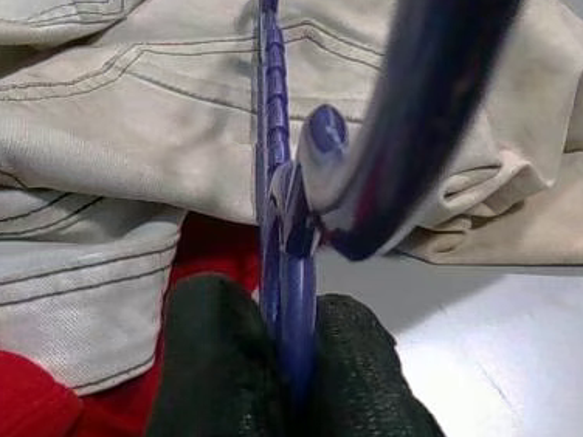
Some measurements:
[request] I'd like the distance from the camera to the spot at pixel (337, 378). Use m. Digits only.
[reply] 0.070
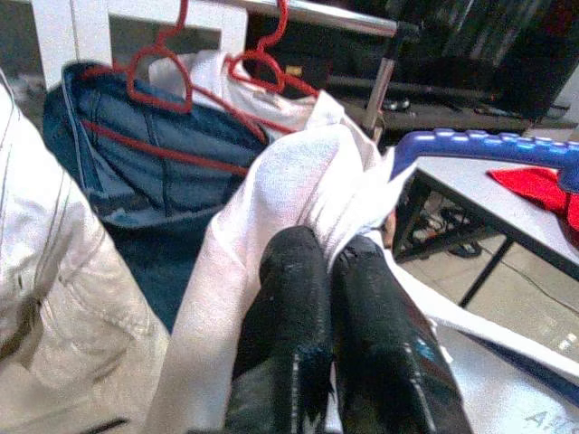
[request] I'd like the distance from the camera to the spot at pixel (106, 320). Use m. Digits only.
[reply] 0.388
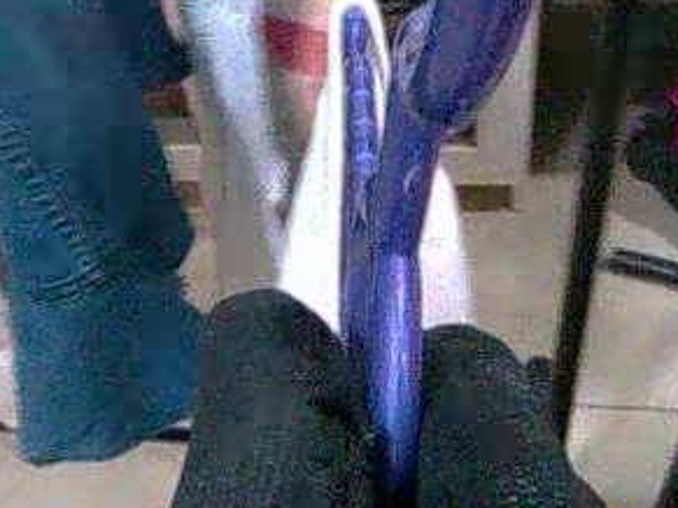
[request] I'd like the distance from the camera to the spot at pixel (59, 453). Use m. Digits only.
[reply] 0.497
